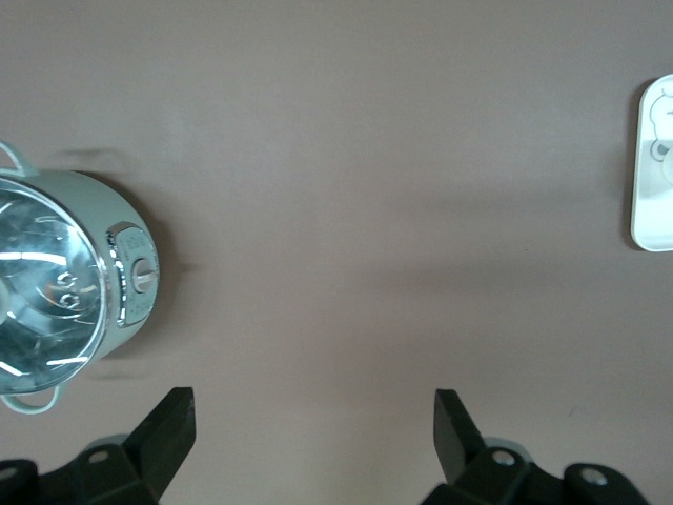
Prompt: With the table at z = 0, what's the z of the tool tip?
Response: The drop is 39.2 cm.

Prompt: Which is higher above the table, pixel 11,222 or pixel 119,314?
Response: It's pixel 119,314.

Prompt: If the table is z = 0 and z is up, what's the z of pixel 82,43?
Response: Its height is 0.0 cm.

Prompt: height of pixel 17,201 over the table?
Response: It's 9.0 cm up.

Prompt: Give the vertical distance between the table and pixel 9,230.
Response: It's 7.1 cm up.

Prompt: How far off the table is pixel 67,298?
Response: Its height is 5.6 cm.

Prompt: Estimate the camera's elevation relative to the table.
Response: It's 54.1 cm up.

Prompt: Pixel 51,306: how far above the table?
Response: It's 5.2 cm up.

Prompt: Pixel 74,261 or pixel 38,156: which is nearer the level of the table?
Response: It's pixel 38,156.

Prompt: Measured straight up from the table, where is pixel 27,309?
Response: It's 5.3 cm up.

